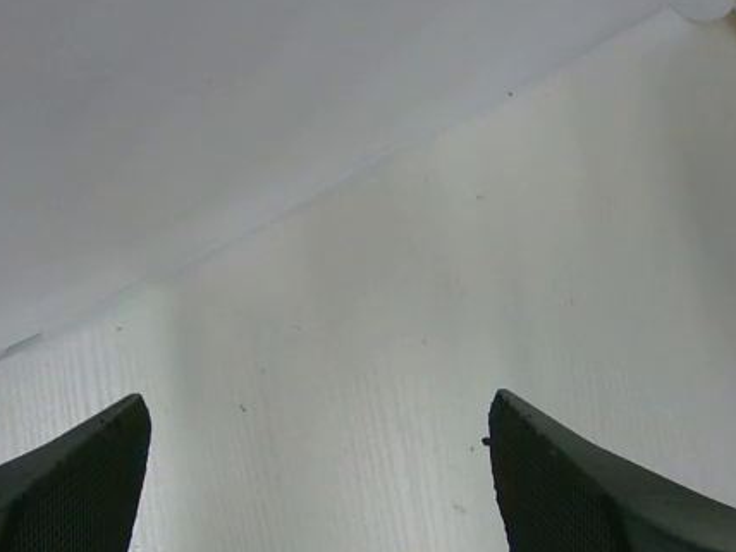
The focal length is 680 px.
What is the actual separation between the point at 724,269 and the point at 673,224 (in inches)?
1.58

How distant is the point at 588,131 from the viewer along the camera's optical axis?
14.61 inches

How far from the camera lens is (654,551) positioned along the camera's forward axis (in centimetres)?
7.4

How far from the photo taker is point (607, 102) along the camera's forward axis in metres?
0.375

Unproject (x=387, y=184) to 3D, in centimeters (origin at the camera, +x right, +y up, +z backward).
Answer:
(0.9, 4.5, -34.0)

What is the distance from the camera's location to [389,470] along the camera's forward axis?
32.8 cm

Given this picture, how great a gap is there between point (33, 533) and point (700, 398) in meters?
0.370

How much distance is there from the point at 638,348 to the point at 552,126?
0.127 metres

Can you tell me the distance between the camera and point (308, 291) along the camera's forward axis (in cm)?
32.6

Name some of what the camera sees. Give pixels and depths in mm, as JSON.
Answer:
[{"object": "table", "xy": [346, 286], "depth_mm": 331}]

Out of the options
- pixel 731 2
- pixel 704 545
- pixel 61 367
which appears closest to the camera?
pixel 704 545

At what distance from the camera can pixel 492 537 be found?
0.339 meters

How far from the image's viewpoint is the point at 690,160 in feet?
1.265

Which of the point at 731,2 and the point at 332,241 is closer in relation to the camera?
the point at 332,241

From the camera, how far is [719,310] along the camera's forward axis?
383 millimetres

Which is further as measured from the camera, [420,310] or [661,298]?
[661,298]

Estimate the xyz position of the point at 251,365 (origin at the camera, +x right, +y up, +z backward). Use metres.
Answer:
(-0.055, -0.043, -0.316)

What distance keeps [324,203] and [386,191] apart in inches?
1.26
